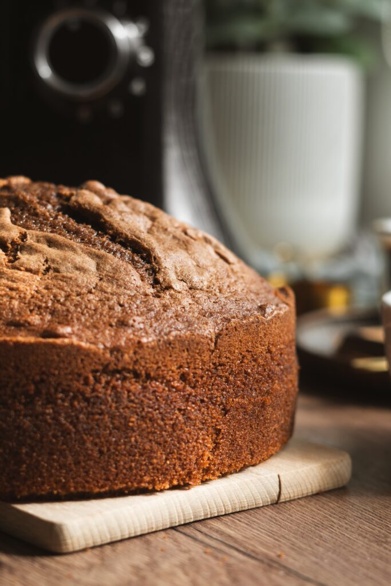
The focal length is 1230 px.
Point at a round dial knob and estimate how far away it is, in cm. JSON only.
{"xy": [81, 52], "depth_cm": 73.2}
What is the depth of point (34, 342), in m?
0.509
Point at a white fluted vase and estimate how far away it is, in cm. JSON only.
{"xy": [284, 150], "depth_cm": 99.1}
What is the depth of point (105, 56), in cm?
73.2
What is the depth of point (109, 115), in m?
0.742
